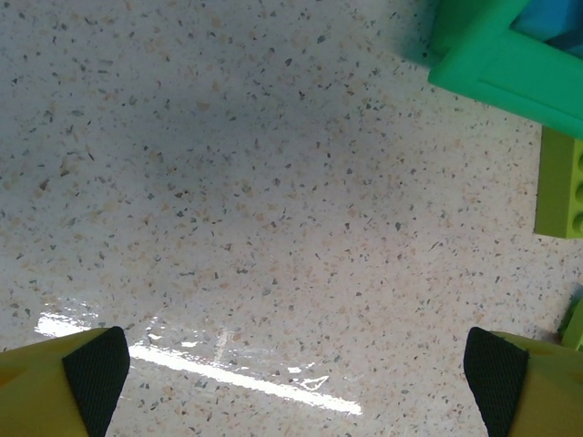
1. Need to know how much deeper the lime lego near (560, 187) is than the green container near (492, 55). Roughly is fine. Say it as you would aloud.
five centimetres
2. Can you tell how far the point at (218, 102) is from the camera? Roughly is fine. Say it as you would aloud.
fifteen centimetres
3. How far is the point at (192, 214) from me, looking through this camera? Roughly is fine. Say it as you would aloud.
fifteen centimetres
